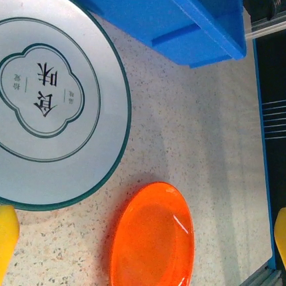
Q1. How much more must the gripper move forward for its fingers to be level with the orange plate at pixel (152, 239)?
[A] 13.7 centimeters [B] 27.9 centimeters [C] 3.3 centimeters [D] 6.8 centimeters
A1. [A]

Q2. How much more must the gripper move forward for its fingers to be level with the teal-lined plate at pixel (29, 86)?
[A] 18.6 centimeters [B] 12.4 centimeters
A2. [B]

Q3. Estimate the vertical offset, in the tool frame, from the end-effector axis to the orange plate at pixel (152, 239).
[A] down 17.8 centimeters [B] up 17.8 centimeters
A3. [A]

Q4. Am I to the right of the teal-lined plate at pixel (29, 86), meaning I should slide left?
[A] Yes [B] No
A4. [A]

